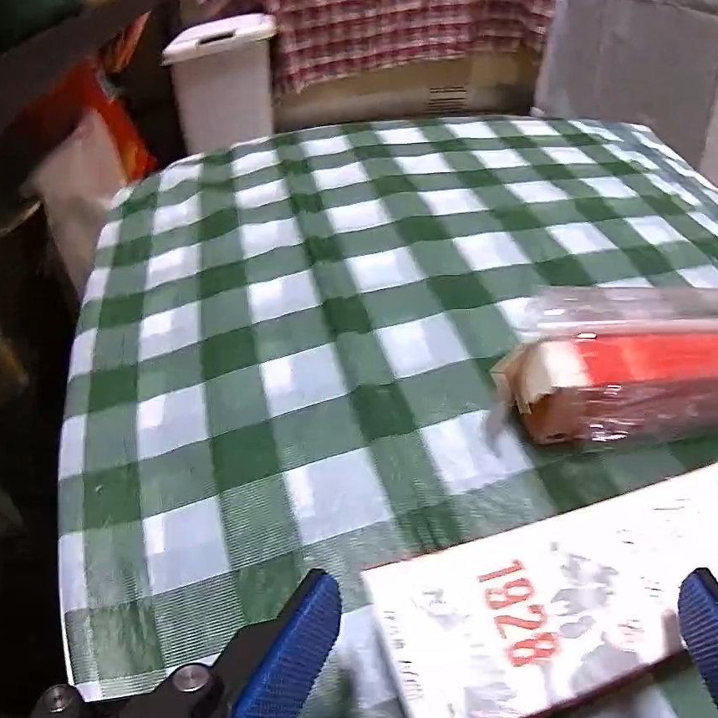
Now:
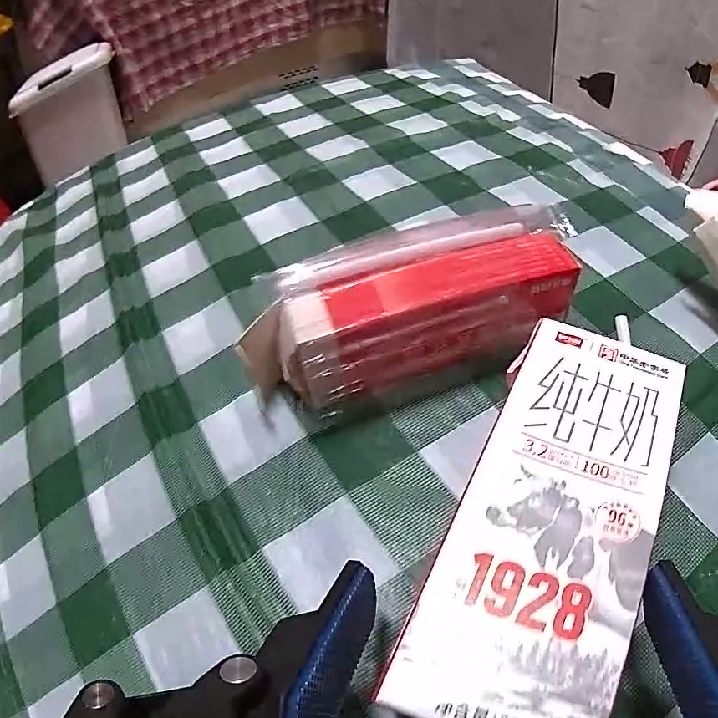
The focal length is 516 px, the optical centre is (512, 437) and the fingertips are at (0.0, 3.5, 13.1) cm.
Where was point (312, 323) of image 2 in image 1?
[565, 371]
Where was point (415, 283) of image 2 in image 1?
[652, 356]
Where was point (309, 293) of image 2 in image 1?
[564, 342]
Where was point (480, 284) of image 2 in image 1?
[705, 371]
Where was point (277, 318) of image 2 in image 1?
[524, 356]
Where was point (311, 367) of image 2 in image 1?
[558, 409]
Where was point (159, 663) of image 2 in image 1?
[351, 654]
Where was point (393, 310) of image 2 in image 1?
[638, 377]
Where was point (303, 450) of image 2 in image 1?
[528, 480]
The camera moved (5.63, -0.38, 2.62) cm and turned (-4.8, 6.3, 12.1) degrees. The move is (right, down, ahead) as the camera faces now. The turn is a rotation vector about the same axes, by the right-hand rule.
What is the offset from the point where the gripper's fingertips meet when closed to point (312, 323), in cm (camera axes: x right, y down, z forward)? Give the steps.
Match in image 1: (565, 371)
Lens distortion: too large to triangulate
Depth by eye ≈ 14.9 cm
Right of the camera ≈ -6.2 cm
Down from the camera ≈ -3.5 cm
From the fingertips = (right, down, depth) − fingertips = (-6.2, -3.5, 14.9) − (0.0, 3.5, 13.1) = (-6.2, -7.0, 1.8) cm
Would closing now pinch that exact spot? no
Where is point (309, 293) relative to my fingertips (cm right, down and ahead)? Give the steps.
Match in image 1: (564, 342)
Lens distortion: too large to triangulate
Depth by eye ≈ 15.5 cm
Right of the camera ≈ -6.7 cm
Down from the camera ≈ -4.7 cm
From the fingertips = (right, down, depth) − fingertips = (-6.7, -4.7, 15.5) − (0.0, 3.5, 13.1) = (-6.7, -8.2, 2.4) cm
Would closing now pinch that exact spot? no
